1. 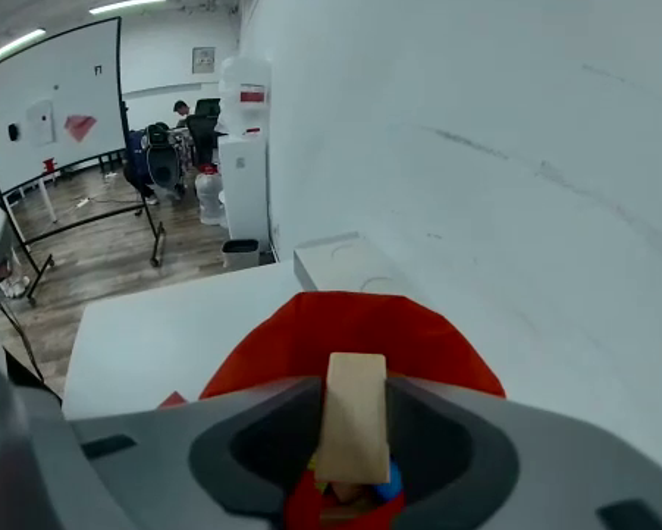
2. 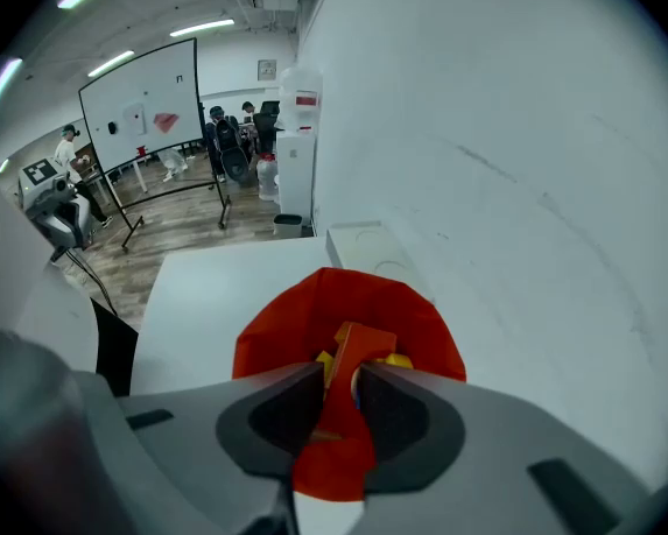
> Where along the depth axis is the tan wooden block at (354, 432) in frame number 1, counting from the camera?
96 millimetres.
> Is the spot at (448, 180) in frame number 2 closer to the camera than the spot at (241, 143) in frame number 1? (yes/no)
Yes.
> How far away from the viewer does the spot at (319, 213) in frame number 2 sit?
1242 millimetres.
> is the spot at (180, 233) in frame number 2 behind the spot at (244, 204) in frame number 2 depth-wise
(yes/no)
No.
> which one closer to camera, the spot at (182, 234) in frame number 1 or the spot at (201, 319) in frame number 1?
The spot at (201, 319) in frame number 1.
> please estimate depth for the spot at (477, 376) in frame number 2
181 millimetres.
